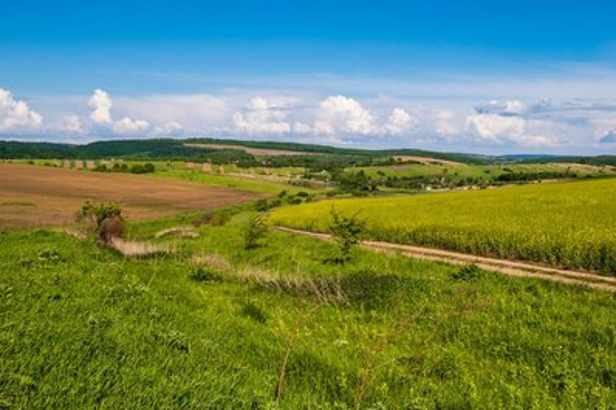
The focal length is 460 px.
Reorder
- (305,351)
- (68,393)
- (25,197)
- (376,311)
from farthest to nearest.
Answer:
(25,197) → (376,311) → (305,351) → (68,393)

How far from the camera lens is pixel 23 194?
6129 centimetres

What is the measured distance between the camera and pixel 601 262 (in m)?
17.5

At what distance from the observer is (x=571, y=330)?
9.54 metres

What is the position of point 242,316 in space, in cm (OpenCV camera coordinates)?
(-166, 291, 1187)

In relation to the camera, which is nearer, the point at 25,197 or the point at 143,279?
the point at 143,279

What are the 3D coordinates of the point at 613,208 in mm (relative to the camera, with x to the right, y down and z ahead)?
(20757, 199, 28796)

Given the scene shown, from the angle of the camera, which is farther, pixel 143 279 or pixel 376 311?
pixel 143 279

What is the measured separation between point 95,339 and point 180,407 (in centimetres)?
256

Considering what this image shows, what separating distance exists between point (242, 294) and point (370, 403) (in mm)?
9422

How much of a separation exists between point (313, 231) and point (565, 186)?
111ft

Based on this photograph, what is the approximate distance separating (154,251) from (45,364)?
18867mm

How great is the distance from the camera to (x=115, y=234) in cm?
2857

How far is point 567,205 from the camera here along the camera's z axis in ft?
107

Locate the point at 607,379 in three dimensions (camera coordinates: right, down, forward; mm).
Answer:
(5231, 3056, 7189)

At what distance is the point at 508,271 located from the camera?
18.6 meters

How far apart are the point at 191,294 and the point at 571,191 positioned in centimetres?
4298

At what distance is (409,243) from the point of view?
29043mm

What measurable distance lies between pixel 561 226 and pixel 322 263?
12.9 meters

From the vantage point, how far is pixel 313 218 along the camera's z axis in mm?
42580

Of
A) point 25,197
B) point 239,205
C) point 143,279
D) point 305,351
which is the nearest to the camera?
point 305,351

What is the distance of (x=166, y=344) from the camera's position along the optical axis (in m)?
7.20
